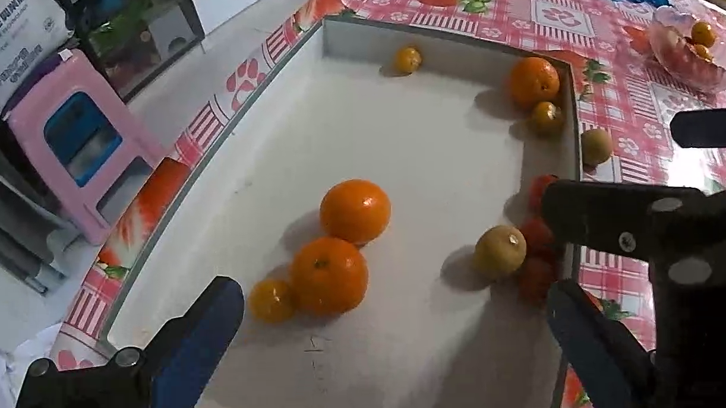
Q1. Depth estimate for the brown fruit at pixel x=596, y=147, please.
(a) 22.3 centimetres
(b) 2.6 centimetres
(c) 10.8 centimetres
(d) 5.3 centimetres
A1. (a)

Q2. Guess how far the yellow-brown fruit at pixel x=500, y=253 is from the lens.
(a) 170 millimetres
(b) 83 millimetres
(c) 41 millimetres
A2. (a)

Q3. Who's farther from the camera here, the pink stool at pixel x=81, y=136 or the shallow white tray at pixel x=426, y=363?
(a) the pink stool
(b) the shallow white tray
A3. (a)

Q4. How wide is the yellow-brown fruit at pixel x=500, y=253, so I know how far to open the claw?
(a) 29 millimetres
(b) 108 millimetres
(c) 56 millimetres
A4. (a)

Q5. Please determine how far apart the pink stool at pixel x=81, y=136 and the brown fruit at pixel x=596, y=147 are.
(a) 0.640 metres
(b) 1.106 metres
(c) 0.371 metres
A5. (b)

